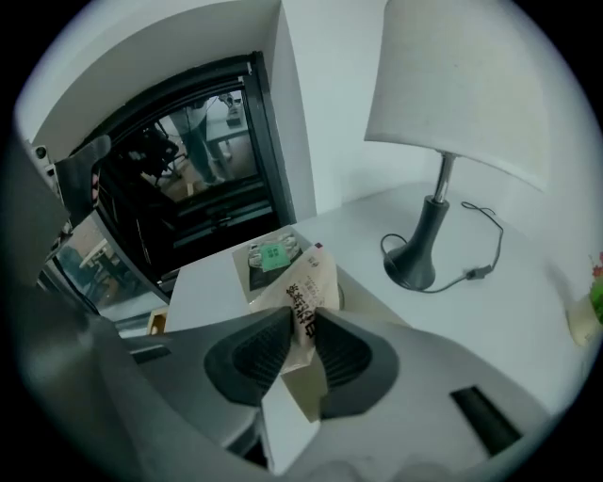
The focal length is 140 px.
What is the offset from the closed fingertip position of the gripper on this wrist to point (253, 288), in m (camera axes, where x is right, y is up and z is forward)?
(-0.053, -0.009, 0.058)

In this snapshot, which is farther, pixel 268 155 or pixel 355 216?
pixel 268 155

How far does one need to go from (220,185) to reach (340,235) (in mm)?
1187

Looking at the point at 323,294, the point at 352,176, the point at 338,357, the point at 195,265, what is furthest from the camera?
the point at 352,176

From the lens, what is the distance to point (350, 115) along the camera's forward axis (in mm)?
297

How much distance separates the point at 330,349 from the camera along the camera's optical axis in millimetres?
83

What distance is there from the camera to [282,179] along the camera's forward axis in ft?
1.978

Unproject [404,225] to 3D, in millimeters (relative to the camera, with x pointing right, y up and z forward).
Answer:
(260, 33, 317)

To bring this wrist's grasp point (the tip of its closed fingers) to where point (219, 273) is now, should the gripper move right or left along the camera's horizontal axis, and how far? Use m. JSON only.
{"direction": "left", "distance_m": 0.183}

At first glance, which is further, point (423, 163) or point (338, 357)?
point (423, 163)

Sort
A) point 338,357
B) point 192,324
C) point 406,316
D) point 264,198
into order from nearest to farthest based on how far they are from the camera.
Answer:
point 338,357 < point 406,316 < point 192,324 < point 264,198

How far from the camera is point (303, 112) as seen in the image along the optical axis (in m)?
0.262

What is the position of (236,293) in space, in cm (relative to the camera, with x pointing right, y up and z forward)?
(-12.6, -10.4, 24.5)

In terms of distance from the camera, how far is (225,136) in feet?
3.152

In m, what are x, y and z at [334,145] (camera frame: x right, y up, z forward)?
(0.084, 0.244, 0.330)

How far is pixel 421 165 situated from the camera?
0.498 meters

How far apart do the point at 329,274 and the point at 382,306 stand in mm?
67

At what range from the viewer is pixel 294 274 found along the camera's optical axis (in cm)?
12.2

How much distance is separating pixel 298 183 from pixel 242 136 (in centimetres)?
99.0

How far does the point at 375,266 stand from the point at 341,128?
34.7cm

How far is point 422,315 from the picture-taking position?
156mm

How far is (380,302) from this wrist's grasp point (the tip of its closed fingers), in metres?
0.089

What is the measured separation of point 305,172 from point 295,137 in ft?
0.360

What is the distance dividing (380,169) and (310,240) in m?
0.360

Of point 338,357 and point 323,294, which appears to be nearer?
point 338,357

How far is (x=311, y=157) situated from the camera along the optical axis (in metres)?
0.328

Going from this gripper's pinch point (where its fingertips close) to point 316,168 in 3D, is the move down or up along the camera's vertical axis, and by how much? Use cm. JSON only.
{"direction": "up", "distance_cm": 23.6}
